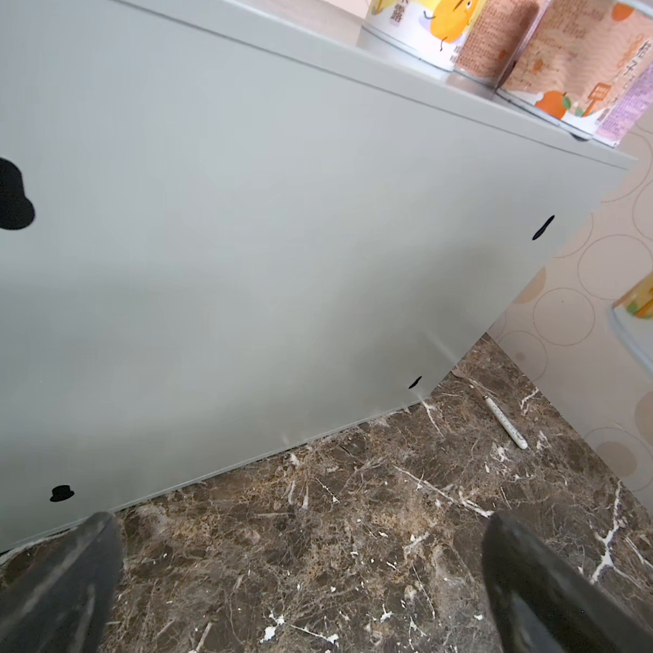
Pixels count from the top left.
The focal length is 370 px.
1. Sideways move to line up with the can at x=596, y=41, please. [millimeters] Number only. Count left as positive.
-183
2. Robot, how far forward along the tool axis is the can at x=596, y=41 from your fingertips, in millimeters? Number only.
206
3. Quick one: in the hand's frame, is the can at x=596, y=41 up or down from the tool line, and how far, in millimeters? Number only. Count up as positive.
132
